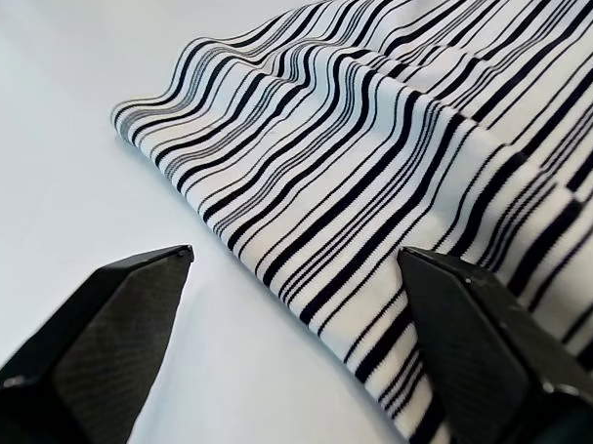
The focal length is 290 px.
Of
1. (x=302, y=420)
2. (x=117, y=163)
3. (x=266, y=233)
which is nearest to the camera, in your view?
(x=302, y=420)

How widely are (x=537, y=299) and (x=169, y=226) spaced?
0.129 m

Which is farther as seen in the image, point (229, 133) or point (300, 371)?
point (229, 133)

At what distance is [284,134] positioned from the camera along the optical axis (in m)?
0.137

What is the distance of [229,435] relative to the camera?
0.265 feet

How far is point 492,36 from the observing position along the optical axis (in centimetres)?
15.1

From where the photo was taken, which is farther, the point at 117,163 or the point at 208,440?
the point at 117,163

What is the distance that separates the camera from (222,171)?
5.24 inches

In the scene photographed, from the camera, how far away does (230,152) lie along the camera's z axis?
0.139 m

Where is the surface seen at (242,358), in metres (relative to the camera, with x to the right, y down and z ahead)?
(-0.017, 0.043, 0.091)

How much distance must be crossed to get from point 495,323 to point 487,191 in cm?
5.1

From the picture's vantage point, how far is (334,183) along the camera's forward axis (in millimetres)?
119

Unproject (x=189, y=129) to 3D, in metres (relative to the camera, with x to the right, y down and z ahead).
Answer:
(-0.053, -0.046, 0.152)

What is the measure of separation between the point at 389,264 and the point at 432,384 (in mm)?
37

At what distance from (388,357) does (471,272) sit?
3.5cm

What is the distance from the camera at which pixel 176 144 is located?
145mm

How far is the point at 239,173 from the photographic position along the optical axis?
0.131 m

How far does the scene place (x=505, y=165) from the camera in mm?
88

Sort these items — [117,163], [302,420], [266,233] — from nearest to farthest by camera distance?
[302,420], [266,233], [117,163]

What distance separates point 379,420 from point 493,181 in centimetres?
7.7

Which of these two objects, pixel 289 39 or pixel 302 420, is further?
pixel 289 39

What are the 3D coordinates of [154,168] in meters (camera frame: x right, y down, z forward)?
(-0.068, -0.026, 0.147)

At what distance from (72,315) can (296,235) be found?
0.069 metres
